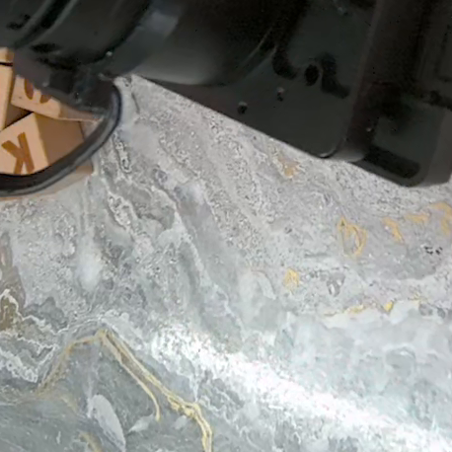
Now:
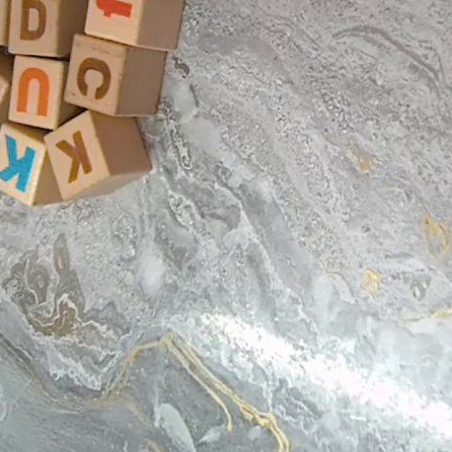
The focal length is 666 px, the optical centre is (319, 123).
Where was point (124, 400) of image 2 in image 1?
[59, 392]
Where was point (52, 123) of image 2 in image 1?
out of view
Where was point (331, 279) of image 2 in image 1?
[255, 277]
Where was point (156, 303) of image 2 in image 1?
[93, 299]
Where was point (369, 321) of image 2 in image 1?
[289, 316]
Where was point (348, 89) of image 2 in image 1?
hidden
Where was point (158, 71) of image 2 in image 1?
hidden
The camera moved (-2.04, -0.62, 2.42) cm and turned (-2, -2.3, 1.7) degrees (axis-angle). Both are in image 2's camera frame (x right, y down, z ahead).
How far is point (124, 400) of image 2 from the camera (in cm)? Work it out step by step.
Match in image 1: (59, 392)
Lens distortion: small, but non-square pixels can throw off triangulation
Estimated depth ≈ 32.6 cm
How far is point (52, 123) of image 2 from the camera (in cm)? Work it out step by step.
Match in image 1: out of view, so can't triangulate
Estimated depth ≈ 30.5 cm
